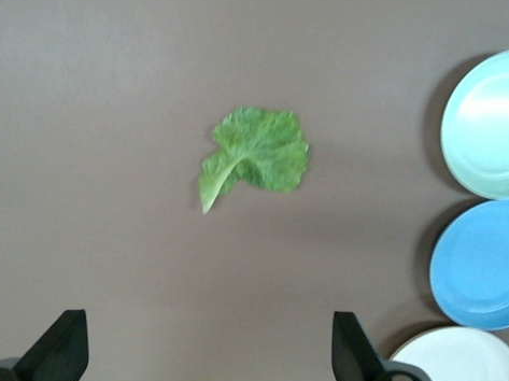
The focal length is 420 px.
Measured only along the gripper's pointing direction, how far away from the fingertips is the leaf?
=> 0.399 m
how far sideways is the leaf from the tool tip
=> right 0.044 m
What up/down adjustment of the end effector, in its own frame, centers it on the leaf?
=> up 0.062 m
